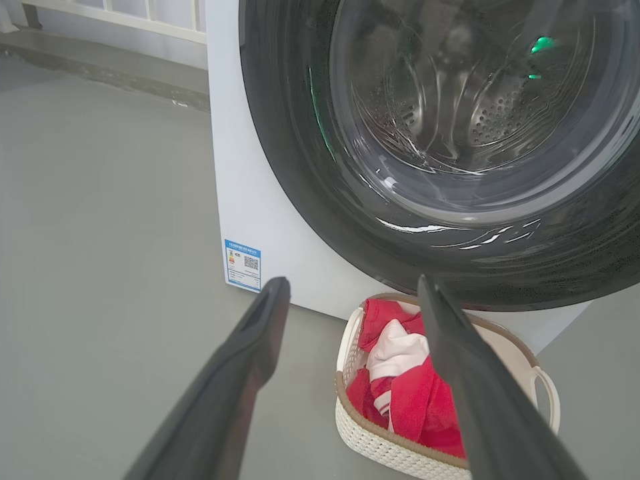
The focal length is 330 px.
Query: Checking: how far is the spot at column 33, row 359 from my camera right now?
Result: 0.498 meters
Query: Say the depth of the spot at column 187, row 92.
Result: 1.147 meters
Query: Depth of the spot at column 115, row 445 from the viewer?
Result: 0.435 meters
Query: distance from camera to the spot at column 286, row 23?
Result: 0.327 meters
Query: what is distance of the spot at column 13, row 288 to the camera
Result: 0.575 meters
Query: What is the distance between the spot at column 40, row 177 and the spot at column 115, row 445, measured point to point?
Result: 0.654 meters
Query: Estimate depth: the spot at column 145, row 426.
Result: 0.458 meters
